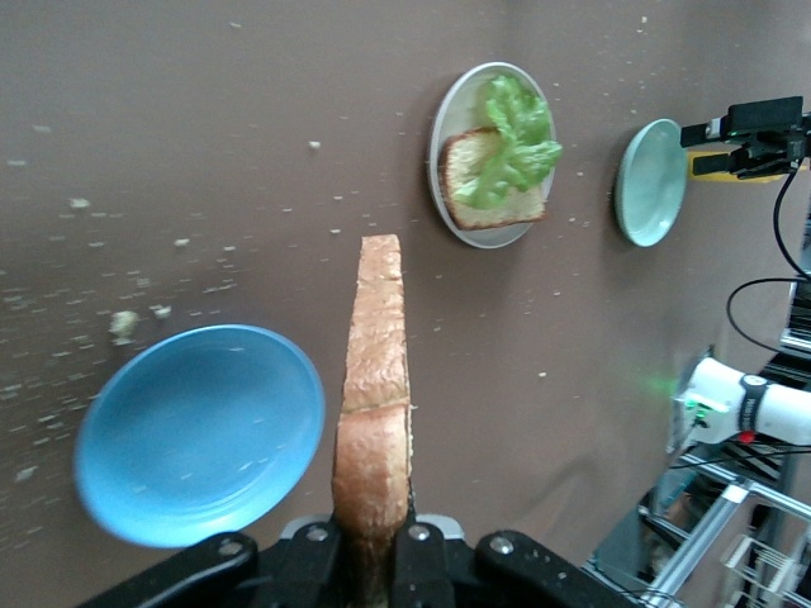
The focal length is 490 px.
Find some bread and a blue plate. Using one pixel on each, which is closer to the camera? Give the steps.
Bread: at (373, 440), depth: about 12.7 cm
Blue plate: at (200, 433), depth: about 42.7 cm
Comparison: 12.7 < 42.7
Answer: bread
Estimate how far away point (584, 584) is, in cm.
9.6
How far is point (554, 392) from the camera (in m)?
0.78
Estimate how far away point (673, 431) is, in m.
1.15
